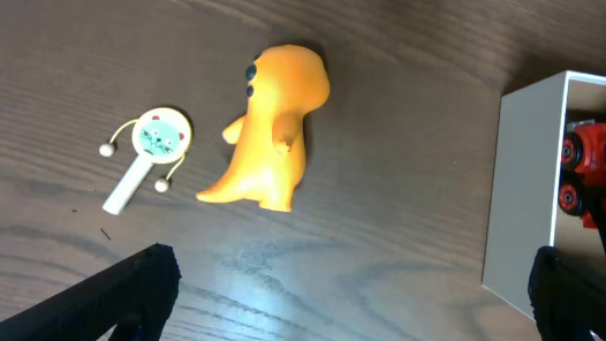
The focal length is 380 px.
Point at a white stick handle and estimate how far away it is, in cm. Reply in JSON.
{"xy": [136, 173], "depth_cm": 32.8}
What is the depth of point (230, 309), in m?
0.33
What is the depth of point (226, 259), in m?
0.34
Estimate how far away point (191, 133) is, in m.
0.34
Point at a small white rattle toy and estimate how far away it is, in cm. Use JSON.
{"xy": [163, 129], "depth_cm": 33.5}
